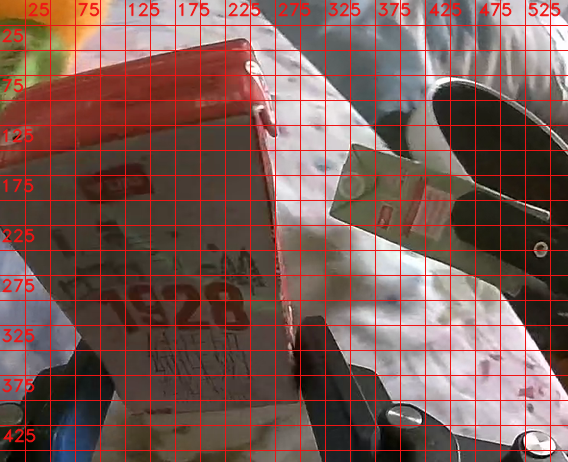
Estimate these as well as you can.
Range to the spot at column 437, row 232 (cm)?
18.1 cm.
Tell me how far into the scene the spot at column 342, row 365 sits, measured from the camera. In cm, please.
9.6 cm.
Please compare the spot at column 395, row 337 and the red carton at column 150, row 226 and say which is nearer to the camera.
The red carton at column 150, row 226.
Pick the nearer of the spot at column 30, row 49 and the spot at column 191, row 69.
The spot at column 191, row 69.
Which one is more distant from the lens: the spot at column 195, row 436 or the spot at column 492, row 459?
The spot at column 195, row 436.
